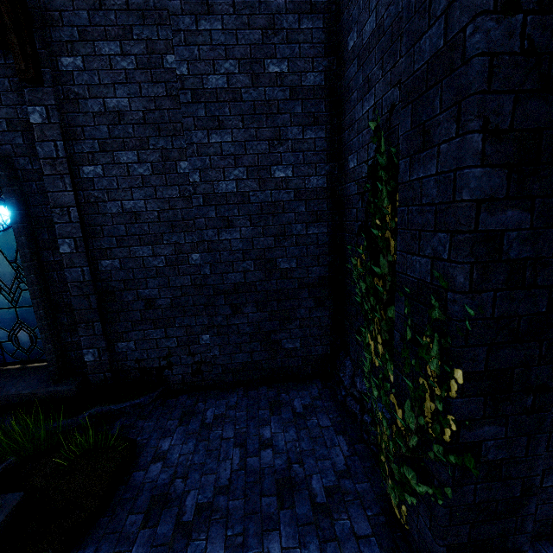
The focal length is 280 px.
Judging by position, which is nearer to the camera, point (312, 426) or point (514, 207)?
point (514, 207)

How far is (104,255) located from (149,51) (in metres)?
3.21

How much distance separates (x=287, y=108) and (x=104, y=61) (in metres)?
2.79

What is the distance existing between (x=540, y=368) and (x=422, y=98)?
2029 mm

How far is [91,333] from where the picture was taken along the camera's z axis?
4.84 metres

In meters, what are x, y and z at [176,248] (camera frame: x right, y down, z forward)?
(-1.71, -0.48, 4.73)

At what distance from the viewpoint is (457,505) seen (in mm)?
2084

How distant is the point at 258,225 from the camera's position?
477cm

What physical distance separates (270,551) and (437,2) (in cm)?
461

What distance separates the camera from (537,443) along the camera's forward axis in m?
2.03

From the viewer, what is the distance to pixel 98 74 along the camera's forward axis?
4.12m

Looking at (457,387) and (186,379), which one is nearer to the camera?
(457,387)

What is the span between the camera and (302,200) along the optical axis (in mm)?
4746

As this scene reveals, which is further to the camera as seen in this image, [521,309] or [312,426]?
[312,426]

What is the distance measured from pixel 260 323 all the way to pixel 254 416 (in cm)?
154

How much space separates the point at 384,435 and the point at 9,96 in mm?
6730

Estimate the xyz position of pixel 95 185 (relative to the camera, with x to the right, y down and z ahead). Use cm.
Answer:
(-289, -146, 442)

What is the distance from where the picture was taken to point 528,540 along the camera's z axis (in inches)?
87.6

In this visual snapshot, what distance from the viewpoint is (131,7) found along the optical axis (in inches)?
157

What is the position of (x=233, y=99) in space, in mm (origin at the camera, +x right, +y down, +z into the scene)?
(-671, -2773, 4340)

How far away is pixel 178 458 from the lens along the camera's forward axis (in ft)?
12.6

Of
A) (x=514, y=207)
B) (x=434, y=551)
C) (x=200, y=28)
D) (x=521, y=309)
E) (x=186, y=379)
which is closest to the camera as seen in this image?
(x=514, y=207)

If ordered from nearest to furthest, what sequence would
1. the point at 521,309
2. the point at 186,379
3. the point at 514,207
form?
1. the point at 514,207
2. the point at 521,309
3. the point at 186,379
